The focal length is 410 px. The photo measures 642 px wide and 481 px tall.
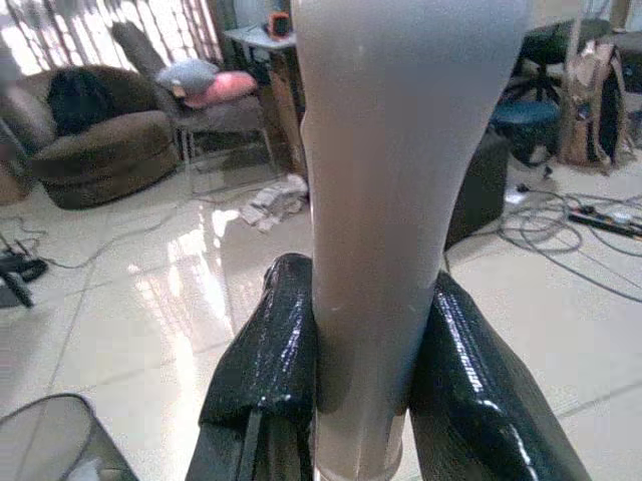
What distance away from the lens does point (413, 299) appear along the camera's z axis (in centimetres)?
6.5

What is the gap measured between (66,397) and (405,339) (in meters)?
0.875

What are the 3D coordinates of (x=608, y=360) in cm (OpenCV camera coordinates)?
(63.0, 26.5, 90.1)

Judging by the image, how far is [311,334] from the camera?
0.212 ft

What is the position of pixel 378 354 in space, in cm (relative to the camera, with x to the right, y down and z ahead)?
(0.9, 1.9, 6.8)

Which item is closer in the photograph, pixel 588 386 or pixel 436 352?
pixel 436 352

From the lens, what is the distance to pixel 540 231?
128.8 cm

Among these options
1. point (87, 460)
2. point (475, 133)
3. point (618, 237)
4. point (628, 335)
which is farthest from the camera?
point (618, 237)

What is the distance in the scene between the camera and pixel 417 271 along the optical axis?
0.205 ft

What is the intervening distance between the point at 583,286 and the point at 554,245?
0.185 m

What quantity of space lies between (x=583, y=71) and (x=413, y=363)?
1.754 meters

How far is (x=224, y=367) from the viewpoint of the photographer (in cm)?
6.2

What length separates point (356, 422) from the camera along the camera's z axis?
0.077 metres

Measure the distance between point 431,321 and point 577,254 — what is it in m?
1.317

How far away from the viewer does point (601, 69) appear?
141.3cm

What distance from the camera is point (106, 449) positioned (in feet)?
2.443

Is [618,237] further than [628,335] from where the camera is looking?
Yes

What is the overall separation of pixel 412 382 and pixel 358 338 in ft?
0.070

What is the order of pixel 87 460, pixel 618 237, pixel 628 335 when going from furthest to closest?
pixel 618 237, pixel 628 335, pixel 87 460

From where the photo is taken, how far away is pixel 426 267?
6.4 centimetres

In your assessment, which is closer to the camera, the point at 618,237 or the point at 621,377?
the point at 621,377

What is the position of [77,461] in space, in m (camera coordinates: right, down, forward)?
(-0.420, 0.375, 0.690)
